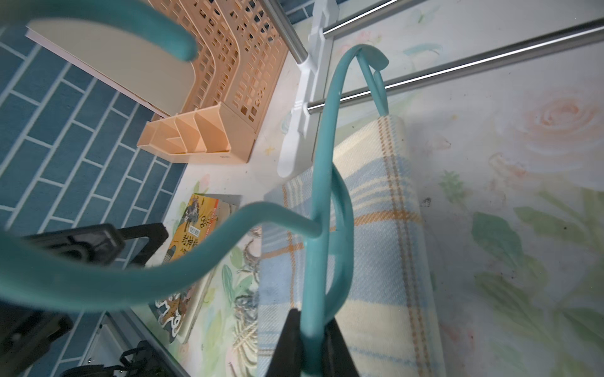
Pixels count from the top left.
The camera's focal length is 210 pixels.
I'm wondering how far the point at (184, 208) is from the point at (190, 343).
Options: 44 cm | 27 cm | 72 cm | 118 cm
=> 27 cm
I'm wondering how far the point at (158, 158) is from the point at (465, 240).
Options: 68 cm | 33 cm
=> 68 cm
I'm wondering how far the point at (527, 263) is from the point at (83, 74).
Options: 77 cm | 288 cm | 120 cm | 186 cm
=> 77 cm
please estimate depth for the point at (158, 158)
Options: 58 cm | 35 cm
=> 58 cm
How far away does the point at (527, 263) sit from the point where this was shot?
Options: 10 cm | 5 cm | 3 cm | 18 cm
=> 18 cm
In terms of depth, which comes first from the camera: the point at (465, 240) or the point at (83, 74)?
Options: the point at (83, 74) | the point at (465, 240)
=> the point at (465, 240)
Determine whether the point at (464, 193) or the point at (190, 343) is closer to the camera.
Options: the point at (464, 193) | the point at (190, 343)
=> the point at (464, 193)
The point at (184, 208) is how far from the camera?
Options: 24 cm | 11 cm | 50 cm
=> 50 cm
